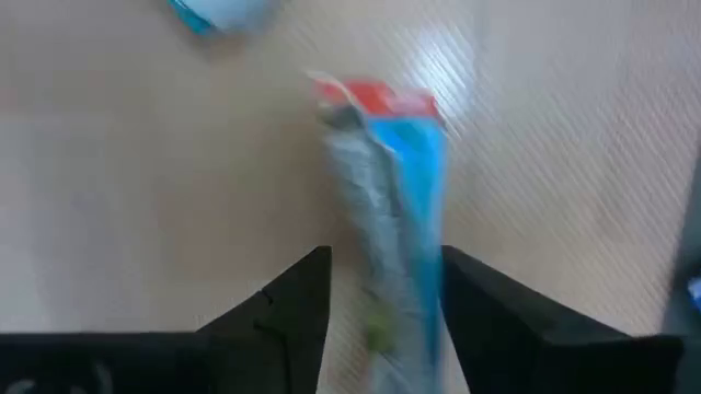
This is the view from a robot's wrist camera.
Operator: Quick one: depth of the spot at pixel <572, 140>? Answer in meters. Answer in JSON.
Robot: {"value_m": 0.117}
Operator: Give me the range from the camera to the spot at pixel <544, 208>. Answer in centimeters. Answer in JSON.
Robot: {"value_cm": 12.1}
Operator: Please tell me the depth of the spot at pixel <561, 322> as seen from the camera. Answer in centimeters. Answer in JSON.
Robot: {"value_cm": 6.2}
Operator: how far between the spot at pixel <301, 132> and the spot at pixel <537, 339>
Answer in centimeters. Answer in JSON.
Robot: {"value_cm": 8.1}
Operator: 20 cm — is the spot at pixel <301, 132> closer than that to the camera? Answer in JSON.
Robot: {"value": true}
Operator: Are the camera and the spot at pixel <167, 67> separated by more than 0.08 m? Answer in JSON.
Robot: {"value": true}
